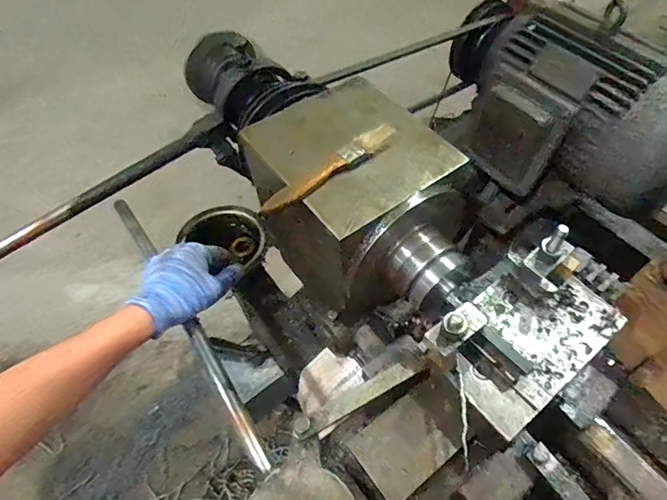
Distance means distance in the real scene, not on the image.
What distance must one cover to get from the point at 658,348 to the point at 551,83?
34.7cm

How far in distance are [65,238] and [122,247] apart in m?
0.10

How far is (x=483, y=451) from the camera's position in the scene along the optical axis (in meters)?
0.41

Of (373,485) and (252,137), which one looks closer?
(373,485)

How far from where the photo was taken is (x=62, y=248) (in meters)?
0.58

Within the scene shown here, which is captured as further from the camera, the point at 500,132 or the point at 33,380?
the point at 500,132

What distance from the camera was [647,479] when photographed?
0.39 m

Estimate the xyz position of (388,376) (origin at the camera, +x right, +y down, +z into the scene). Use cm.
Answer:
(5.4, 12.2, 42.7)

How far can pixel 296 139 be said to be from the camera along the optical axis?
0.45 m

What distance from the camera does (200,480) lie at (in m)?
1.22

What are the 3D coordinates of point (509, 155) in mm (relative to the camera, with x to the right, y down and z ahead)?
(239, -129, 588)

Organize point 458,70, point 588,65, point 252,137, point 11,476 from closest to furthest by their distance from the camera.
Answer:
1. point 252,137
2. point 588,65
3. point 458,70
4. point 11,476

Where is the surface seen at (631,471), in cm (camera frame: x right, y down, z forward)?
(28.4, 21.1, 40.2)

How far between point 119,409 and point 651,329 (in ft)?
4.40

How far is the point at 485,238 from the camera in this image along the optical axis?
651 mm

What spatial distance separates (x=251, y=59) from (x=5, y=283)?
39.1 centimetres

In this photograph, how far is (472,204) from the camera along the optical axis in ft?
2.14

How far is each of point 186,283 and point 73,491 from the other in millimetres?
1085

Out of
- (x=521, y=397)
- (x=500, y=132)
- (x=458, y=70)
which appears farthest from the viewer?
(x=458, y=70)

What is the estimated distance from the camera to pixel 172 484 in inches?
48.04

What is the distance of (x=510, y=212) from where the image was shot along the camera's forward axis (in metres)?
0.64

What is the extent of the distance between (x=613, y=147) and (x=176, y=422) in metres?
1.28

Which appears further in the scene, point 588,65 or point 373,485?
point 588,65
